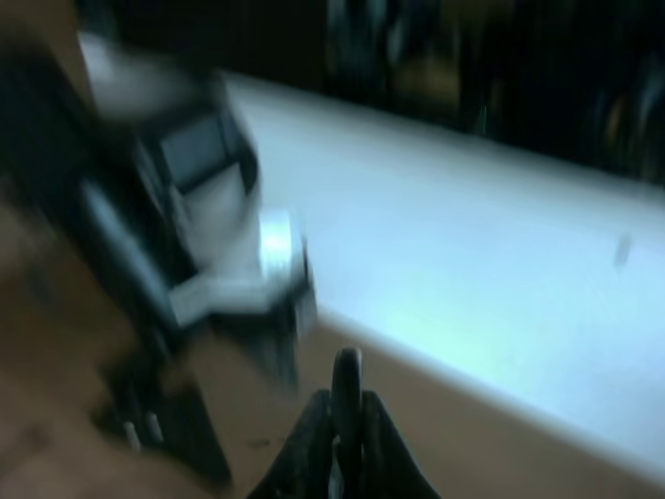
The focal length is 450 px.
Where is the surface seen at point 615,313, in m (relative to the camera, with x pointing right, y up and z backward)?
(0.388, -0.088, -0.597)

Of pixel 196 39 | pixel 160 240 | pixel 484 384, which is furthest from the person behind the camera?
pixel 196 39

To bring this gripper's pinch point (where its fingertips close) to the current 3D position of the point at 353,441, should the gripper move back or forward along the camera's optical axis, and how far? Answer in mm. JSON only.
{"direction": "back", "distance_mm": 20}

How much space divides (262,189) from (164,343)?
0.622 metres

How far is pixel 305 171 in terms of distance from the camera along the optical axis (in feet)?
2.577

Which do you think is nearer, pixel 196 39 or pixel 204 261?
pixel 204 261

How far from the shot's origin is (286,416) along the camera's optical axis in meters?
0.711

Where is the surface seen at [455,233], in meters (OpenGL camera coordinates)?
(0.187, 0.024, -0.679)

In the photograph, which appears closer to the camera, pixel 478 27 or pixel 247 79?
pixel 247 79

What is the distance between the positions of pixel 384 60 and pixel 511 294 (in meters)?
2.246

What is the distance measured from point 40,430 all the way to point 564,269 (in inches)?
30.63

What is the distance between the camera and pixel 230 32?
1.270m

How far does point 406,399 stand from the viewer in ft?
2.484

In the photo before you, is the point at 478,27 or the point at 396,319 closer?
the point at 396,319

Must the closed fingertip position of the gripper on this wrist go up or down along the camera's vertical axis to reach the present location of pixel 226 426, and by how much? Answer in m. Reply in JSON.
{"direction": "down", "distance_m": 0.234}

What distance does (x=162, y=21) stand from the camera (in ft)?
3.583

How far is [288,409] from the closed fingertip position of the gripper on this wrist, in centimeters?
66.9

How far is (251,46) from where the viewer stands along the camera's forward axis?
1.348 meters

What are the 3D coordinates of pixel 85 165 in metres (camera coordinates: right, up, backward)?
(-0.131, 0.044, -0.242)

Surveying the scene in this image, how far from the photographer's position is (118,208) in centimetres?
25.9

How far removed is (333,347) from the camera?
84.8cm

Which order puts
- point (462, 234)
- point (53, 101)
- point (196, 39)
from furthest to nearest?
point (196, 39)
point (462, 234)
point (53, 101)

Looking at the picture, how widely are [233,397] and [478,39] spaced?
2223mm

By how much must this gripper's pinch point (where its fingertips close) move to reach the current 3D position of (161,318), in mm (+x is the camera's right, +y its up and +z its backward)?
(-102, -5, -169)

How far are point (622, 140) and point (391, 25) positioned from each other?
1352 mm

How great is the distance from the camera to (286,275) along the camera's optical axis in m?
0.253

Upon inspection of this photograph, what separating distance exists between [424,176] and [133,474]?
1.908 feet
